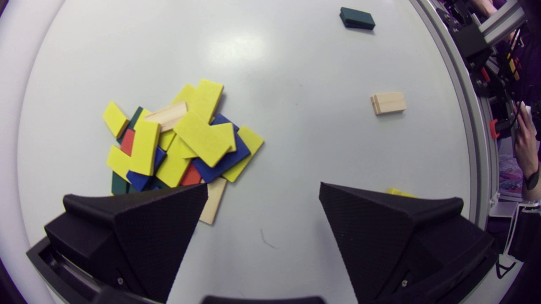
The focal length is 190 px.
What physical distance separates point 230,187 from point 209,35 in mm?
150

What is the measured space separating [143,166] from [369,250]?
0.151m

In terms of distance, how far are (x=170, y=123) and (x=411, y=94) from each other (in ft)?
0.818

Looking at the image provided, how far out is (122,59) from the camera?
167mm

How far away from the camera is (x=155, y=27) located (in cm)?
17.5

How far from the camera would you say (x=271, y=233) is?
0.143 meters

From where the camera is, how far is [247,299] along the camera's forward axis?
0.131 m

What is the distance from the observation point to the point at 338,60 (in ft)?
0.559

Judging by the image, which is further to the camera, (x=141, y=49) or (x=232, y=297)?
(x=141, y=49)

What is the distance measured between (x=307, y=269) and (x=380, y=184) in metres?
0.102

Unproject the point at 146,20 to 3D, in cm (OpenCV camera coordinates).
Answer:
(-14.7, -14.9, 17.7)

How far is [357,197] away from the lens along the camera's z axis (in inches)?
2.79

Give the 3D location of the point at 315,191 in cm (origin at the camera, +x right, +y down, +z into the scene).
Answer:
(4.3, 4.4, 15.0)

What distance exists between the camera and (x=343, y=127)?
0.521 feet

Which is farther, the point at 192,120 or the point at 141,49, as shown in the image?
the point at 141,49

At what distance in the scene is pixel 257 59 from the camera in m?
0.168

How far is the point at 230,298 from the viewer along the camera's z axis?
131mm

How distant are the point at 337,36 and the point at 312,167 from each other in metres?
0.142

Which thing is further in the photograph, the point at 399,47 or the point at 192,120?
the point at 399,47

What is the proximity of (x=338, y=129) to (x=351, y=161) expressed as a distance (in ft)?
0.097

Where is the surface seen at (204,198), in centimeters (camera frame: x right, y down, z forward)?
(-3.5, 3.7, 10.9)
